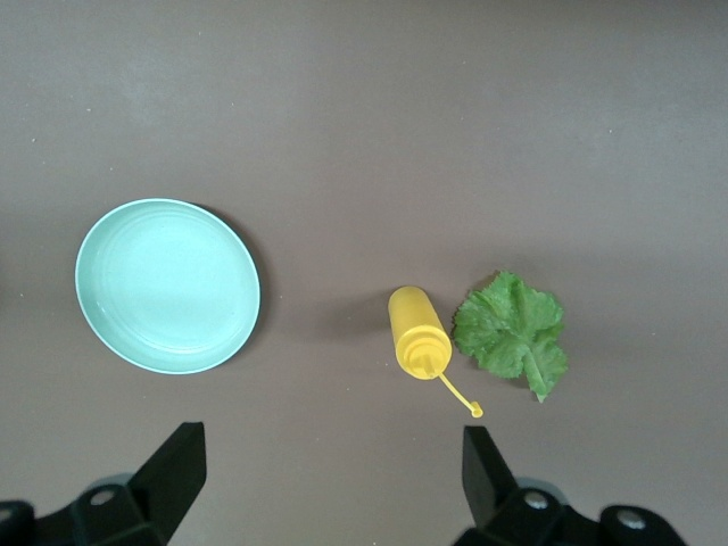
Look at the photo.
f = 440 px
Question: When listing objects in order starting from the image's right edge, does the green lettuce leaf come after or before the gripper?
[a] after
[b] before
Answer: b

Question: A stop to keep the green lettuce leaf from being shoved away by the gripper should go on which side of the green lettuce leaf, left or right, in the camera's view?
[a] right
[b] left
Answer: a

